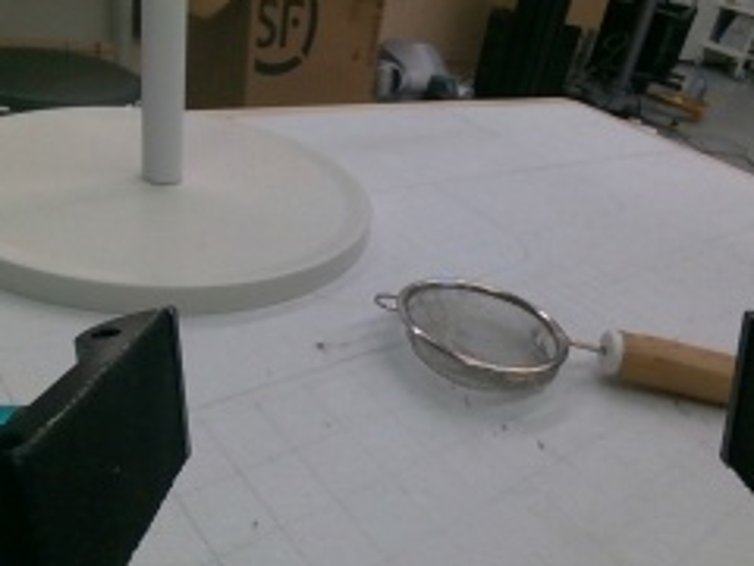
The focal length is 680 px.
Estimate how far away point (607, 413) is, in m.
0.263
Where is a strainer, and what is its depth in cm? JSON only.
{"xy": [494, 344], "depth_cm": 28.9}
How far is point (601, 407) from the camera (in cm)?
26.6
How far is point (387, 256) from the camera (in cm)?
33.9
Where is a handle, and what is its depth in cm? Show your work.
Location: (664, 366)
Endpoints: (660, 391), (672, 342)
Span in pixels = sqrt((672 - 660)^2 + (391 - 342)^2) = 50 px
Actual span: about 2.0 cm
Distance from the camera = focal length * actual span / span in pixels = 680 * 2.0 / 50 = 27.2 cm
